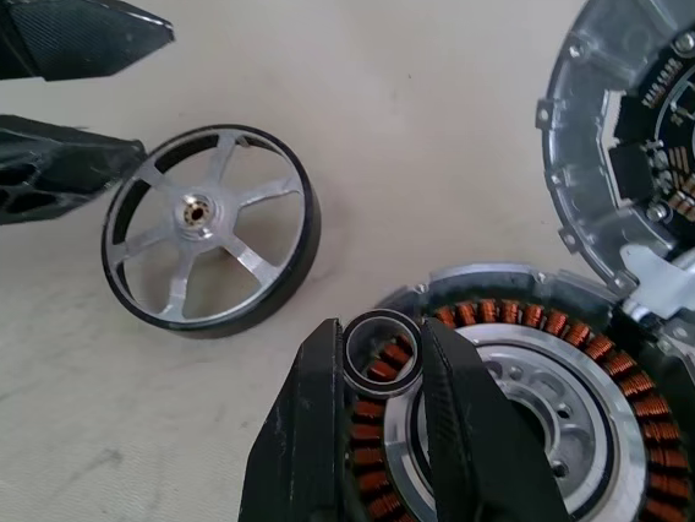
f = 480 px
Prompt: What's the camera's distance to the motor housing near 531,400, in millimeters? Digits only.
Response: 119

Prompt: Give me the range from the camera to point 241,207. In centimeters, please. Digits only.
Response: 17.7

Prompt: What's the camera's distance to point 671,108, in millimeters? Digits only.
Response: 107

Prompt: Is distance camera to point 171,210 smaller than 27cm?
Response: yes

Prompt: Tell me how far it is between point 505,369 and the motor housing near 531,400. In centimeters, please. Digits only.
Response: 0.9

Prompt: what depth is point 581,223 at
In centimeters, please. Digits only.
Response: 13.0

